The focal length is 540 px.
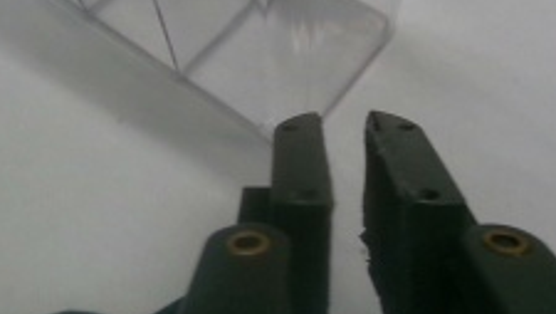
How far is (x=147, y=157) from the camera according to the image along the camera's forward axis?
0.157 m

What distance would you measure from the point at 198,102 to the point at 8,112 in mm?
58

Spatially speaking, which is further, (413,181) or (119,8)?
(119,8)

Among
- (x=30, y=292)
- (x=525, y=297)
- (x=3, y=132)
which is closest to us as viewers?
(x=525, y=297)

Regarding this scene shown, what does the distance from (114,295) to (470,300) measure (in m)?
0.099

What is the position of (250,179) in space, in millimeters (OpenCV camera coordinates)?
(-7, 6, 152)

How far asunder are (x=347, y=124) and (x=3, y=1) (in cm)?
12.6

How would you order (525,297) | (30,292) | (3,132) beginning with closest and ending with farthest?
1. (525,297)
2. (30,292)
3. (3,132)

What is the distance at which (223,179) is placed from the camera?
153 millimetres

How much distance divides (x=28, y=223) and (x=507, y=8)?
16.3 centimetres

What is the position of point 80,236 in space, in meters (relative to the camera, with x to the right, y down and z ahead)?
(-0.053, 0.021, 0.147)

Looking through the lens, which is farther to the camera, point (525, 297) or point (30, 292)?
point (30, 292)

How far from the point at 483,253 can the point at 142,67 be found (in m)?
0.129

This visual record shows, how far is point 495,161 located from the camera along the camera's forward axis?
0.152 m

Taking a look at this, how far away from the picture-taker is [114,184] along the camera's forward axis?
0.153 meters

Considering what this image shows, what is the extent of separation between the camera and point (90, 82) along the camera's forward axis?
6.63 inches

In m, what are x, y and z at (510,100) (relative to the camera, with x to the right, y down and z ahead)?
(0.071, -0.017, 0.161)

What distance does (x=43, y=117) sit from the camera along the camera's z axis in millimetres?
163

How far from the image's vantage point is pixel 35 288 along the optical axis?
0.464 ft

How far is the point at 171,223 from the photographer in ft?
0.485

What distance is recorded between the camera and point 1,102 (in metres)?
0.166

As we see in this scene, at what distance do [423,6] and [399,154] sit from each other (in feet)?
0.351

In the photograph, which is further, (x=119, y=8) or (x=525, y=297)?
(x=119, y=8)
